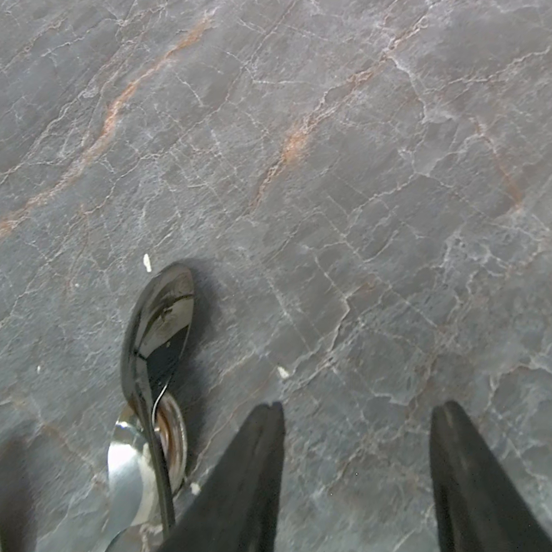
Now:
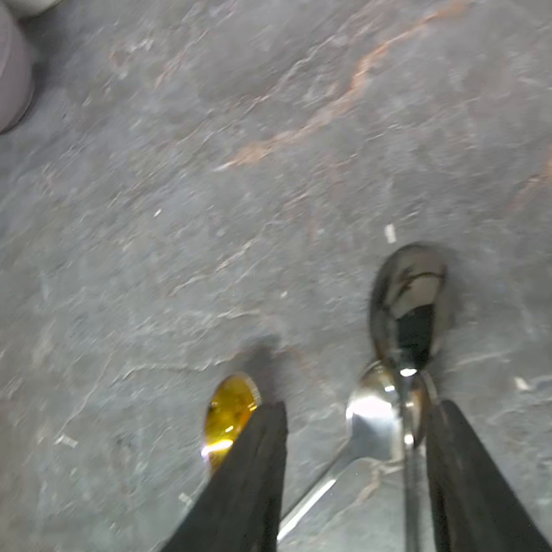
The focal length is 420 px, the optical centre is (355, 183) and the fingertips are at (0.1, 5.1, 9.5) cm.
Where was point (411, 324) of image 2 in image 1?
[161, 356]
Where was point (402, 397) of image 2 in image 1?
[149, 434]
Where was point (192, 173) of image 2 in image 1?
out of view
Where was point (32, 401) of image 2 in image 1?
out of view
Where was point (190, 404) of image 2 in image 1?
out of view
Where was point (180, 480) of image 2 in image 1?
out of view
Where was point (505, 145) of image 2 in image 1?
[247, 144]
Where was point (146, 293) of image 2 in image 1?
out of view
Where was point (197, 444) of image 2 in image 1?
out of view
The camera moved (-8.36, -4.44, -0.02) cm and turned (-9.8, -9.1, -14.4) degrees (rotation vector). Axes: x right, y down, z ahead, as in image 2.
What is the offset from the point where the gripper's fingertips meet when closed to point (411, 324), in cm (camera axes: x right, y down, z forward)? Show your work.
In image 1: (161, 356)
Lens distortion: small
Corrected for the turn = (161, 356) rotated by (9.8, 9.1, 14.4) degrees = (219, 230)
Shift in x = 219 - 411 = -192 px
Pixels from centre = 219 - 355 = -136 px
Depth = (focal length × move right - pixels from centre × move ahead) / shift = (420 × (-8.36) - (-136) × (-0.02)) / (-192) = (-3511.2 - 2.72) / (-192) = -3513.92 / (-192) = 18.3 cm
Right of the camera ≈ 2.5 cm
Down from the camera ≈ 5.7 cm
From the fingertips = (right, down, depth) - fingertips = (2.5, 5.7, 18.3) - (0.1, 5.1, 9.5) = (2.4, 0.6, 8.8) cm
Between the fingers? no
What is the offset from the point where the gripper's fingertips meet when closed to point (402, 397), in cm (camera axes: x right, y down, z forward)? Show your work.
In image 1: (149, 434)
Lens distortion: small
Corrected for the turn = (149, 434) rotated by (9.8, 9.1, 14.4) degrees = (198, 291)
Shift in x = 198 - 402 = -204 px
Pixels from centre = 198 - 355 = -157 px
Depth = (focal length × move right - pixels from centre × move ahead) / shift = (420 × (-8.36) - (-157) × (-0.02)) / (-204) = (-3511.2 - 3.14) / (-204) = -3514.34 / (-204) = 17.2 cm
Right of the camera ≈ 1.9 cm
Down from the camera ≈ 8.2 cm
From the fingertips = (right, down, depth) - fingertips = (1.9, 8.2, 17.2) - (0.1, 5.1, 9.5) = (1.8, 3.1, 7.7) cm
Between the fingers? no
